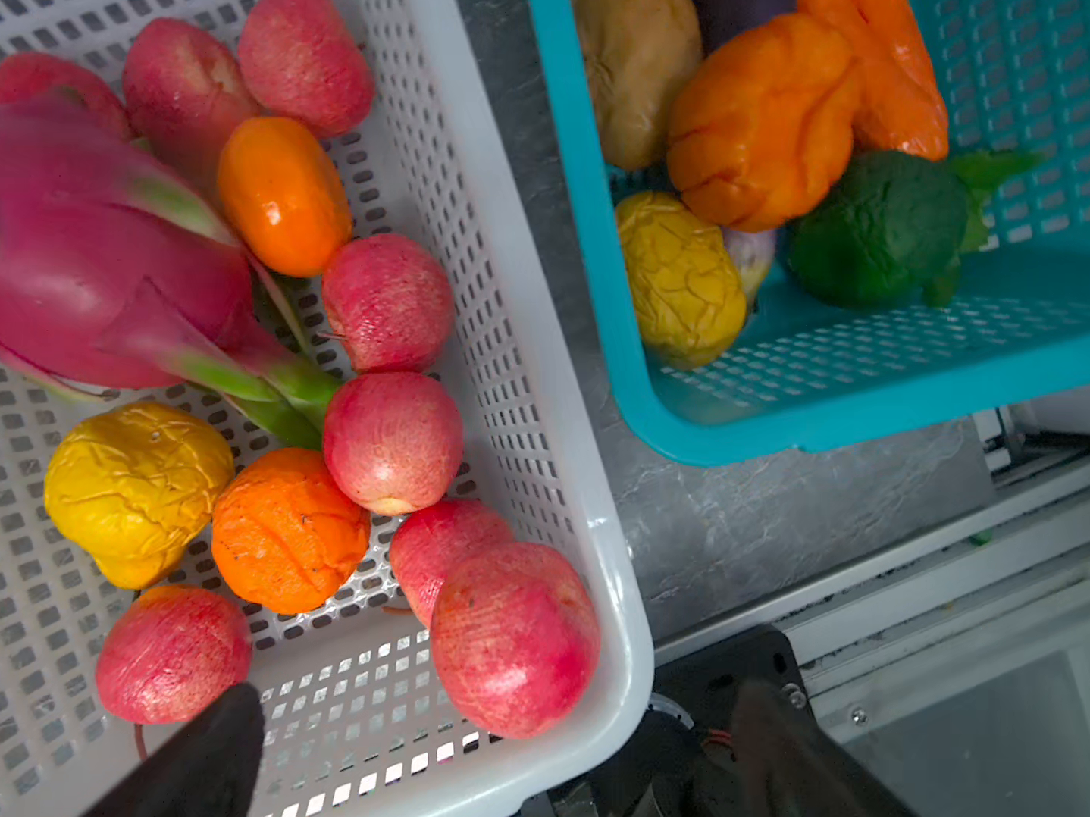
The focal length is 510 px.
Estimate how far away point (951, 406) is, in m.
0.18
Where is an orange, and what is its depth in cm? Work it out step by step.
Pixel: (287, 530)
Edges: (239, 474), (333, 594)
Apparent span = sqrt((333 - 239)**2 + (594 - 474)**2) = 152 px
Actual span ~ 6.3 cm
Distance = focal length * actual span / apparent span = 510 * 6.3 / 152 = 21.1 cm
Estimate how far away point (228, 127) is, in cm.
22.2
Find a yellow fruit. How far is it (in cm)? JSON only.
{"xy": [136, 485], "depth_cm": 20.7}
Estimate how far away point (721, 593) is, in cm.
28.8
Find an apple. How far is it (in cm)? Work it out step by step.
Pixel: (514, 637)
Edges: (439, 677), (591, 601)
Apparent span = sqrt((591 - 439)**2 + (677 - 601)**2) = 170 px
Actual span ~ 5.6 cm
Distance = focal length * actual span / apparent span = 510 * 5.6 / 170 = 16.8 cm
